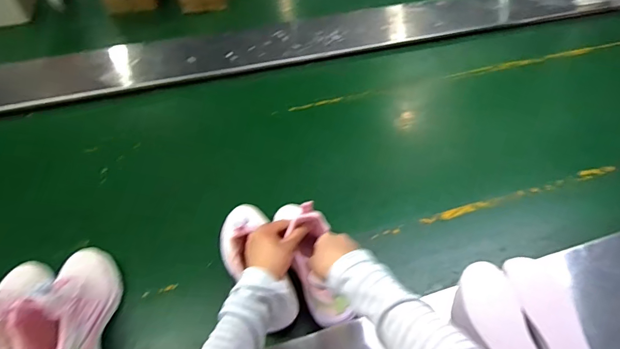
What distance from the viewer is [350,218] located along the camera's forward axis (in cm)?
76.2

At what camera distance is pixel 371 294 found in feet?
1.387

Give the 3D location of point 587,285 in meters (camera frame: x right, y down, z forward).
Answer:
(0.473, 0.189, 0.593)

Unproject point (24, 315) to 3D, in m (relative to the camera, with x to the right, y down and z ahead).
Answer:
(-0.375, 0.189, 0.545)

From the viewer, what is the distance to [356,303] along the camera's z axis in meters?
0.424

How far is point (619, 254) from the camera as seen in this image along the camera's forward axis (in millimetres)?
622

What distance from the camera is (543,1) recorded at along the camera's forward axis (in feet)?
4.408

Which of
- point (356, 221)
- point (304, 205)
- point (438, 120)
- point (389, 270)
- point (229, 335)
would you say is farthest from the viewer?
point (438, 120)

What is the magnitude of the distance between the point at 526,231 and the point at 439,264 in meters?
0.192

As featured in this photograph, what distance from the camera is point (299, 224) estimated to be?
1.957ft

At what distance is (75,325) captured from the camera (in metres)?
0.584

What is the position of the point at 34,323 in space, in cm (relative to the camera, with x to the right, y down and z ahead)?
(-36.6, 20.3, 55.0)

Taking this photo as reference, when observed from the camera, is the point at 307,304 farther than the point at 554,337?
Yes

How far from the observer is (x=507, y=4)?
1.384 m

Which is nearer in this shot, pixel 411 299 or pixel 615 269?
pixel 411 299

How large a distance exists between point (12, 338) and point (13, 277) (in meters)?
0.160

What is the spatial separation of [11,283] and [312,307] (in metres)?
0.499

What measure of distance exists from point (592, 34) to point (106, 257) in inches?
67.36

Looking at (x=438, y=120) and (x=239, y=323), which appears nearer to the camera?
(x=239, y=323)

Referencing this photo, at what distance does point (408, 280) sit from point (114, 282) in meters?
0.505

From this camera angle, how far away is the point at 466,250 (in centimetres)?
69.3

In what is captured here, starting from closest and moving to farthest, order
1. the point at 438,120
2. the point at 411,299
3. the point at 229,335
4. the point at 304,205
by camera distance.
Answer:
1. the point at 411,299
2. the point at 229,335
3. the point at 304,205
4. the point at 438,120

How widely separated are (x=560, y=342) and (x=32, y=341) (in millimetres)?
725
